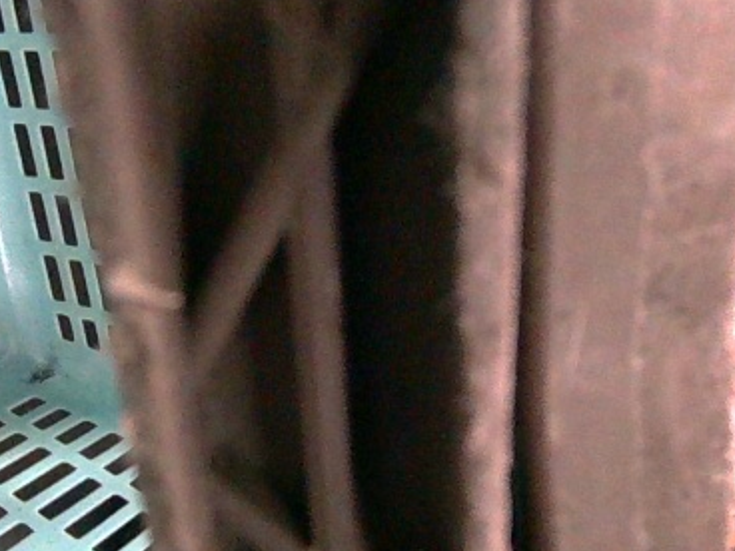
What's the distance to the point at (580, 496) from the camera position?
55 millimetres.
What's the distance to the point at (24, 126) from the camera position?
140 millimetres.
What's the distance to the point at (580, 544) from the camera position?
57 millimetres.
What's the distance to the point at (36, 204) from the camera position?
146 millimetres.
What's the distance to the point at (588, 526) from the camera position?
56 millimetres.
